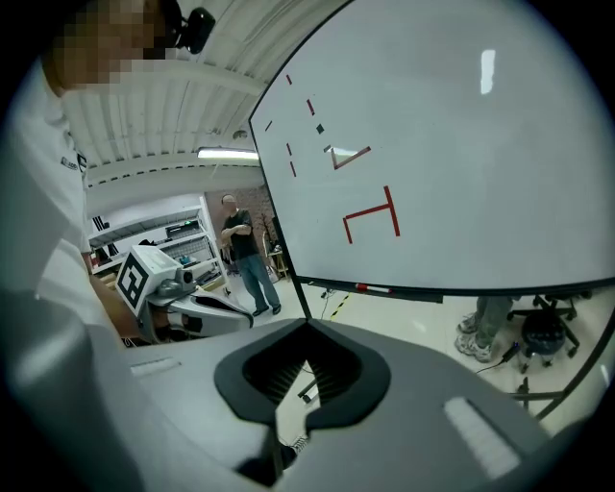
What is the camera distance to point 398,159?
0.863 ft

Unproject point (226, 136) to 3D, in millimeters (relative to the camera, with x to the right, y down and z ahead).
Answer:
(-1362, -1816, 1884)

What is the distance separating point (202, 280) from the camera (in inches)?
77.78

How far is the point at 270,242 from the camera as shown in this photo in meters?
3.85

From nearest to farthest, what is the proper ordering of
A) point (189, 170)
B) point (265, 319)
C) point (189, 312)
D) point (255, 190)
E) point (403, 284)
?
1. point (189, 312)
2. point (403, 284)
3. point (265, 319)
4. point (189, 170)
5. point (255, 190)

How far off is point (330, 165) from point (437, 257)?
0.37 meters

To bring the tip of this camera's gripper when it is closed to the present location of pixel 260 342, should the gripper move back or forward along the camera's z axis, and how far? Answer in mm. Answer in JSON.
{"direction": "back", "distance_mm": 41}

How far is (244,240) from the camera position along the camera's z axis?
1.85 metres

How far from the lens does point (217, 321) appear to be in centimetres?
14.5

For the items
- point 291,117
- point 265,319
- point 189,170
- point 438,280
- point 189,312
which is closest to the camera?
point 189,312

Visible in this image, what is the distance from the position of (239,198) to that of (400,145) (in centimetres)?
409.9

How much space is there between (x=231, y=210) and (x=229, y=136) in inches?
53.63

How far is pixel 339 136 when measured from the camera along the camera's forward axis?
34.0 centimetres

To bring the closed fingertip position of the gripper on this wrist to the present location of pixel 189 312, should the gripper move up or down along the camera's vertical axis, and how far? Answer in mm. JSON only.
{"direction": "down", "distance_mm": 25}

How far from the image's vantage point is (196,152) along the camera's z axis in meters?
1.95

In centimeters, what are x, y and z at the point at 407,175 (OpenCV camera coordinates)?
(21.7, -15.4, 26.1)

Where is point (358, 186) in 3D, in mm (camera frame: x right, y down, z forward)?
(134, -156, 356)

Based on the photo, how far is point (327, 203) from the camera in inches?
17.74

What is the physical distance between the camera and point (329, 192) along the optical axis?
431 mm

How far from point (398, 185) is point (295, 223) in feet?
1.35

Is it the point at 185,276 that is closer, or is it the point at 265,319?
the point at 185,276

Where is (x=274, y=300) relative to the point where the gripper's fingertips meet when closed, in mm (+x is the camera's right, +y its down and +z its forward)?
(-505, 771, 1979)

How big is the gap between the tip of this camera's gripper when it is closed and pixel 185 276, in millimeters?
188

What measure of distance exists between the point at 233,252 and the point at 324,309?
152.7 centimetres

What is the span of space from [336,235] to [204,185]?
3.50 meters

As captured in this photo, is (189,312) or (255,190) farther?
(255,190)

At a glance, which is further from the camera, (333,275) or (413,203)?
(333,275)
